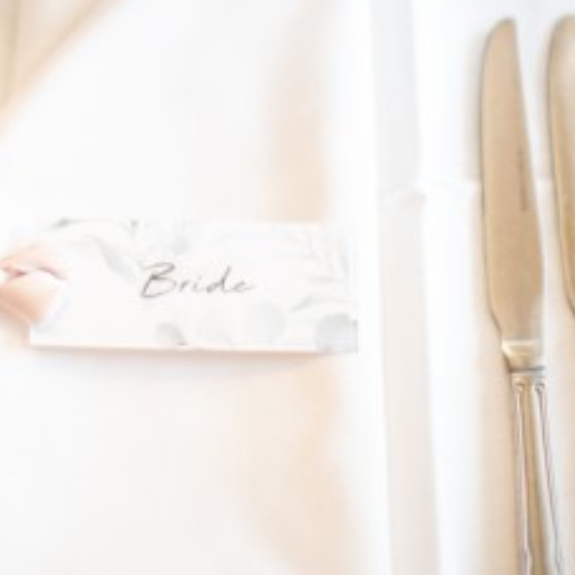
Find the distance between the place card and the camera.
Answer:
0.621 m
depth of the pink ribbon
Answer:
0.610 m
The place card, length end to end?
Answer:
0.086 m
